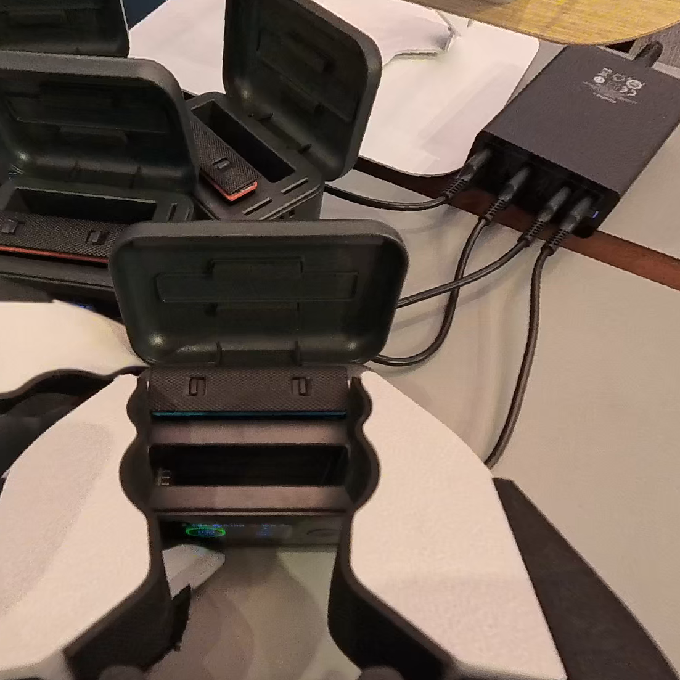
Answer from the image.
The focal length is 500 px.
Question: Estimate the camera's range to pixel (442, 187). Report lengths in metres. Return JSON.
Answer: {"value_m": 0.285}

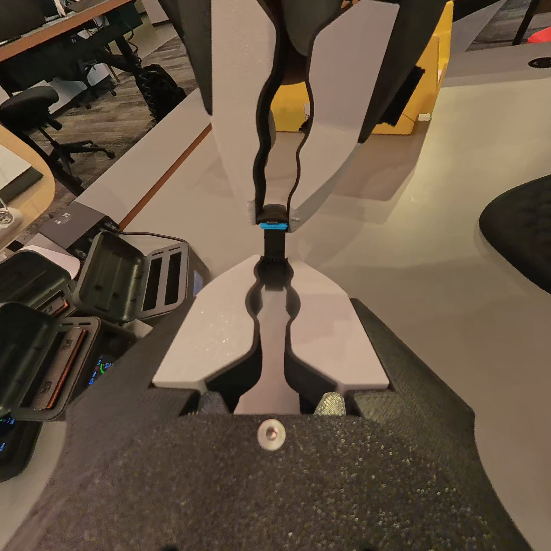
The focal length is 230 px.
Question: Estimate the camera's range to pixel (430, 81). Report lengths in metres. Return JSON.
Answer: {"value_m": 0.260}

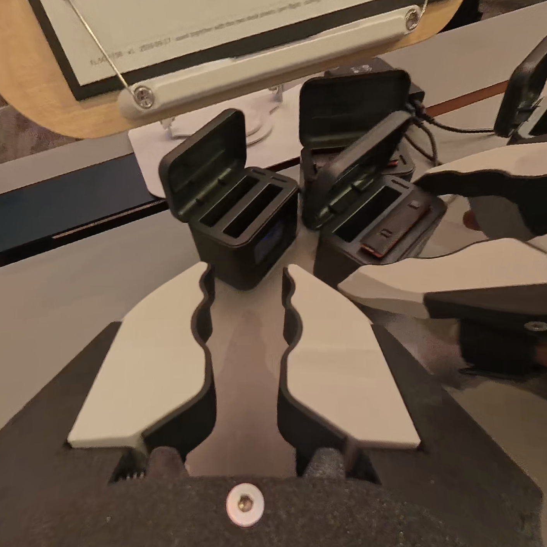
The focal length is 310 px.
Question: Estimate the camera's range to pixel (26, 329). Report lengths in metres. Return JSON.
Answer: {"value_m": 0.211}

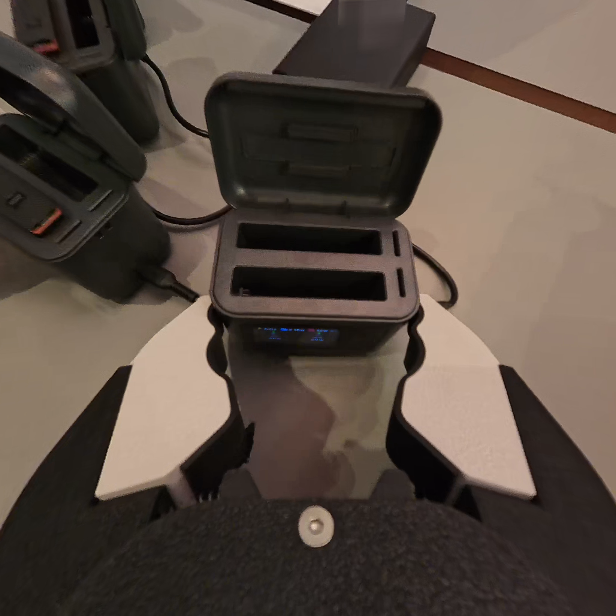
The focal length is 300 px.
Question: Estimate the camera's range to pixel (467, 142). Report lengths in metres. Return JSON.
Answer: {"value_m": 0.201}

